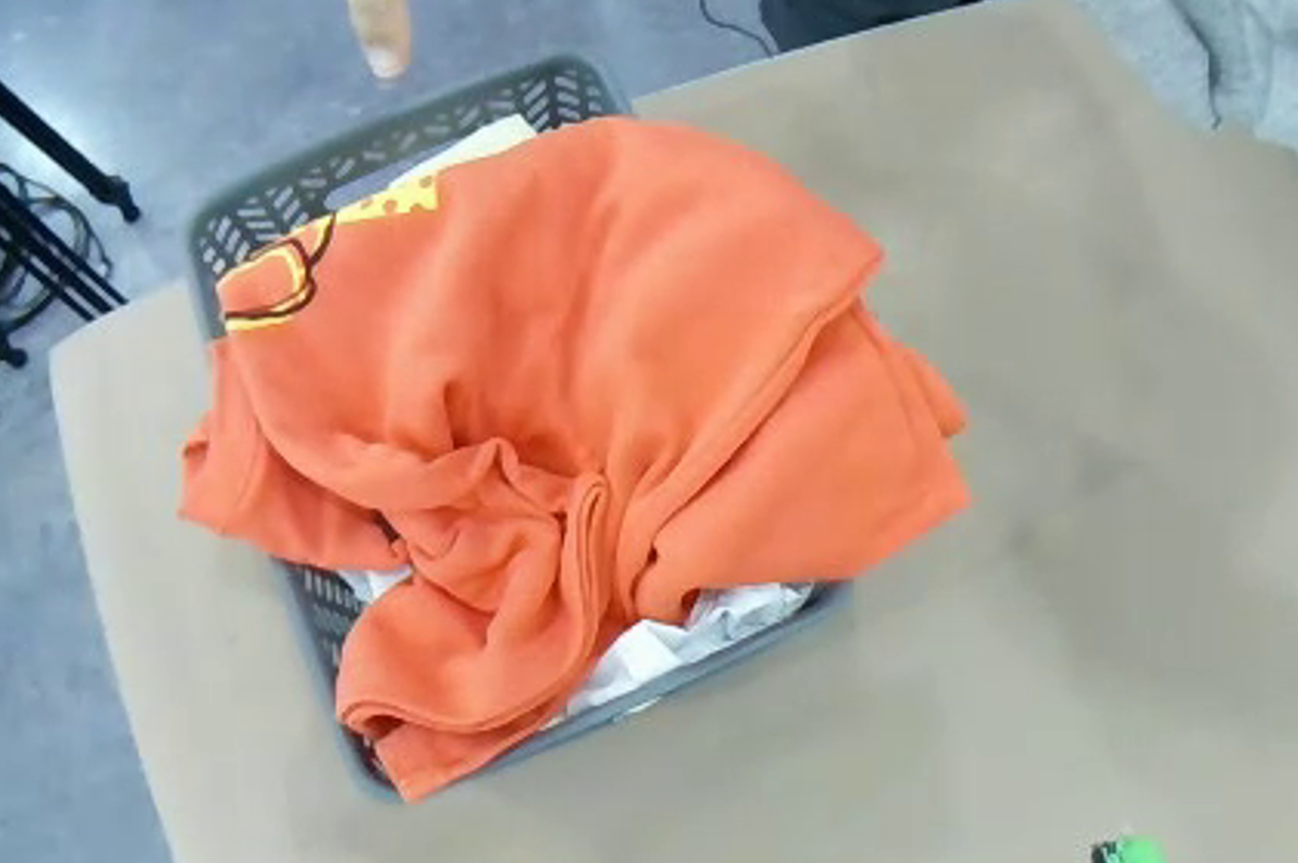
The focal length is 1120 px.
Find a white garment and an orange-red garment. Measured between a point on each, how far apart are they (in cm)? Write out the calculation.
White garment: pixel (707, 642), depth ≈ 45.3 cm
Orange-red garment: pixel (581, 402), depth ≈ 43.6 cm
Gap in the image plane ≈ 10.8 cm
Depth gap = 45.3 - 43.6 = 1.7 cm
Straight-line distance = √(gap in the image plane² + depth gap²) = √(10.8² + 1.7²) = 10.9 cm
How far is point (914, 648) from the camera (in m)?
0.577
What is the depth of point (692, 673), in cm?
46.8
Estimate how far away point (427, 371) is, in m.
0.423
